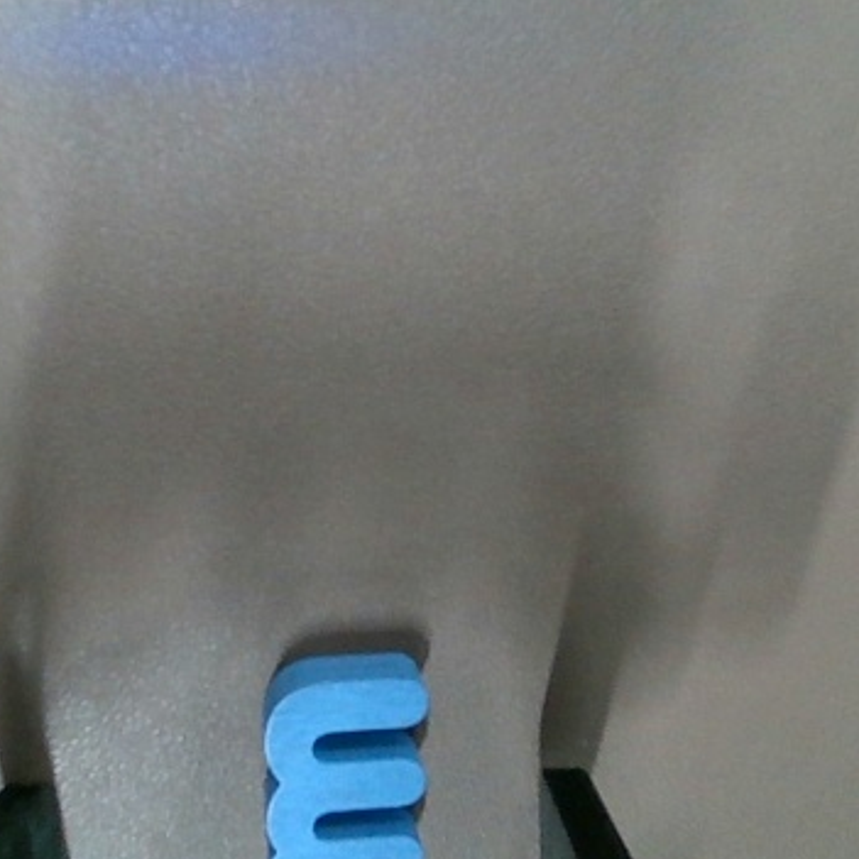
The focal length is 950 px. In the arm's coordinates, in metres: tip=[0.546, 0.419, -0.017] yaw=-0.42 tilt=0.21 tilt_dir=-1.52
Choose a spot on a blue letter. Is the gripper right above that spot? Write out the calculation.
Blue letter: at (348, 767)
Where the gripper would land: (298, 794)
Gap right in the picture ≈ 0.007 m
Gap up in the picture ≈ 0.019 m
Picture right, in the arm's axes = (cos(yaw), sin(yaw)) = (cos(-0.42), sin(-0.42)) = (0.913, -0.408)
Picture up, in the arm's axes = (-sin(yaw), cos(yaw)) = (0.408, 0.913)
Move = gap right * picture right + gap up * picture up = 0.007 * (0.913, -0.408) + 0.019 * (0.408, 0.913) = (0.014, 0.014) m
Goal = tip + move = (0.546, 0.419) + (0.014, 0.014) = (0.560, 0.433) m
Length of the move = sqrt(0.014^2 + 0.014^2) = 0.01980 m
Lined up (within 0.02 m)? 0.01980 < 0.02, so yes
